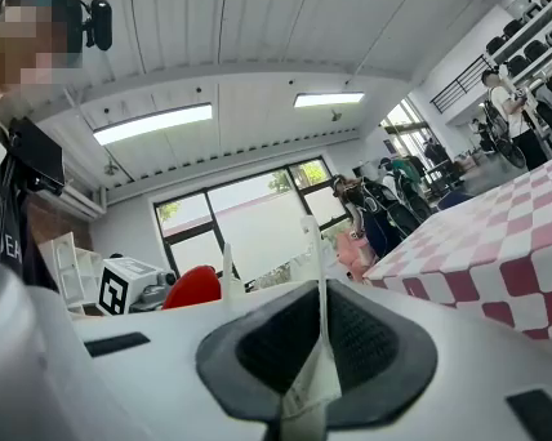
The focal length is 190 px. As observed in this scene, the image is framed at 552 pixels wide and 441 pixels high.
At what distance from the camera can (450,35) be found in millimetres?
1429

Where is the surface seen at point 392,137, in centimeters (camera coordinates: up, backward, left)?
(242.1, -469.5, -340.2)

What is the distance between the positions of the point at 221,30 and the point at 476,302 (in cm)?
238.0

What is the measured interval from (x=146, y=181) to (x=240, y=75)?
8.105ft

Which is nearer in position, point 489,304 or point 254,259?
point 489,304

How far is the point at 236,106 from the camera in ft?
7.846

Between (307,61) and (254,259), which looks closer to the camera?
(307,61)

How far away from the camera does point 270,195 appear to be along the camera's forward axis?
3.963 meters

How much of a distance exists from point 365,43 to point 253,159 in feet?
8.943

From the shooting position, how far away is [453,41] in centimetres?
146.4

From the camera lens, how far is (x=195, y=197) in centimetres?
363.1

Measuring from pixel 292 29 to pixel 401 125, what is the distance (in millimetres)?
5318

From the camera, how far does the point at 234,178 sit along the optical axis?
3785 millimetres

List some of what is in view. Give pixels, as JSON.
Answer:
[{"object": "thin white strap", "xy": [312, 364]}]

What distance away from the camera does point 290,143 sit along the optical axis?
3.857 metres

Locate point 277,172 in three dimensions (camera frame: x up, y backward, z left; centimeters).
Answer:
(101.9, -407.8, -2.2)

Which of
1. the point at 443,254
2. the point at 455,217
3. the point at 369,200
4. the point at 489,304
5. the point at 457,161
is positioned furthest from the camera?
the point at 457,161

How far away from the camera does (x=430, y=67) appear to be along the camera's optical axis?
2.124 meters
